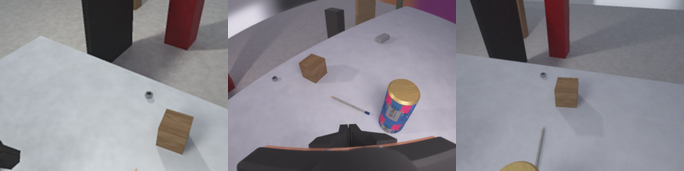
Q1. So how far away from us is pixel 295,103 in this picture (cm)? No need to be exact. Number only.
A1. 39

Q2. How far is the nut near 274,78 from the cube near 313,68 (cm)? No need to be exact. Number only.
A2. 17

Q3. Straight-line distance, the can near 398,105 to pixel 367,8 (cm)? No need to be exact. Number only.
A3. 266

Q4. Does the gap between the lens and the pencil near 350,105 exceed 60 centimetres? Write 1 for yes and 0 for no.
A4. 0

Q5. Using depth, how far is the block near 382,38 from the pencil near 350,105 (cm)? No need to be exact. Number only.
A5. 37

Q6. Please report the distance between the lens and the nut near 274,78. Report lengths in cm. No need to be exact. Number only.
A6. 47

Q7. Estimate how far from the lens the can near 398,105 is. Report lengths in cm. No need to be exact. Number only.
A7. 23

